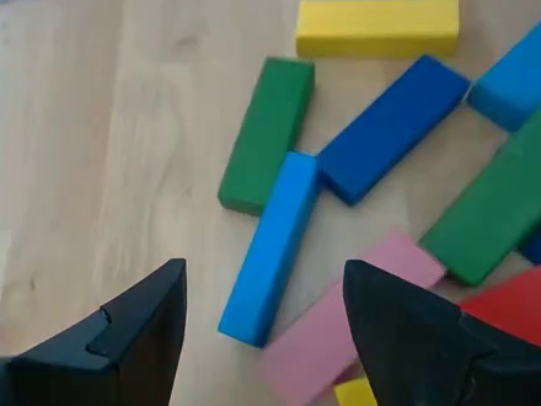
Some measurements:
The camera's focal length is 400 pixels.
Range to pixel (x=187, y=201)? Roughly 18.3 centimetres.
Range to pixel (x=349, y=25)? Roughly 19.3 centimetres.
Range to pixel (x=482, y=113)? Roughly 18.3 centimetres.
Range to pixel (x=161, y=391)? Roughly 7.8 centimetres.
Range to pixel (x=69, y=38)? Roughly 23.2 centimetres.
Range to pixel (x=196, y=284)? Roughly 16.8 centimetres.
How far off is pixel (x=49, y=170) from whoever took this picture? Roughly 19.8 centimetres.
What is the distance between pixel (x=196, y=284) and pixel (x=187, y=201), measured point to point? Roughly 4.0 centimetres.
